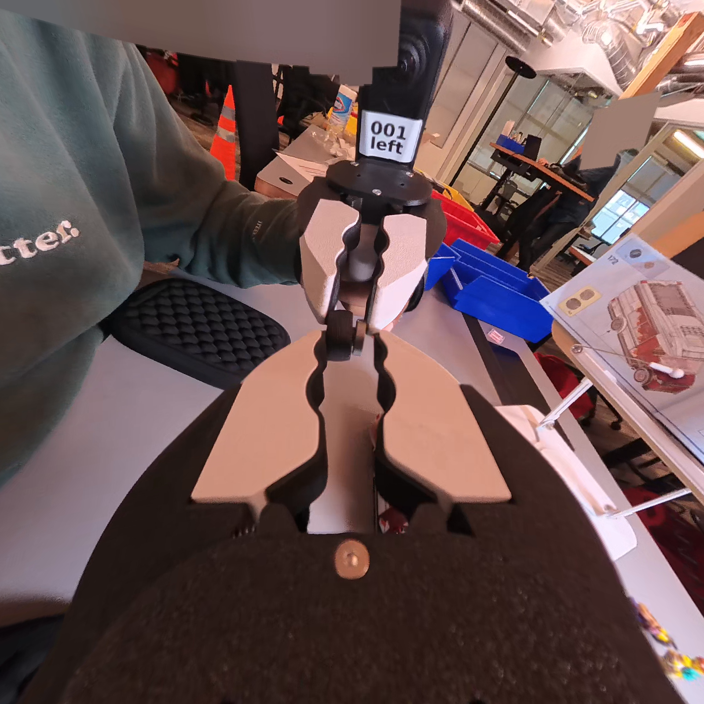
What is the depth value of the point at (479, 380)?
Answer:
Approx. 54.1 cm.
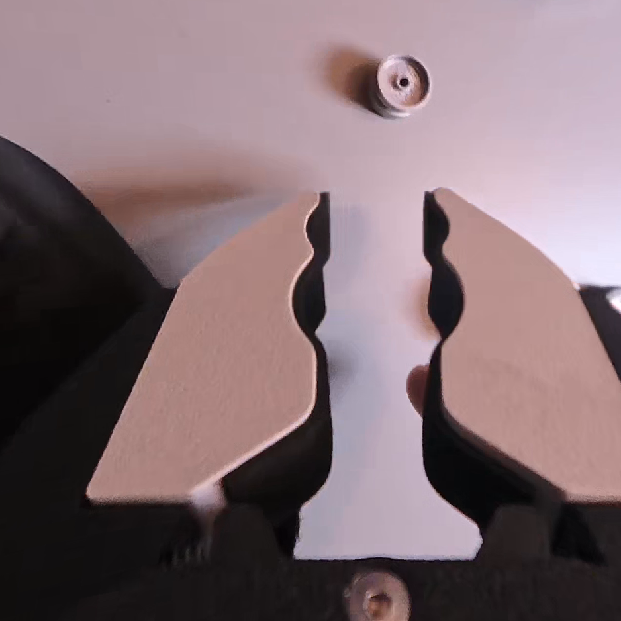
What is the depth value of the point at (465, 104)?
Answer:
Approx. 16.4 cm.
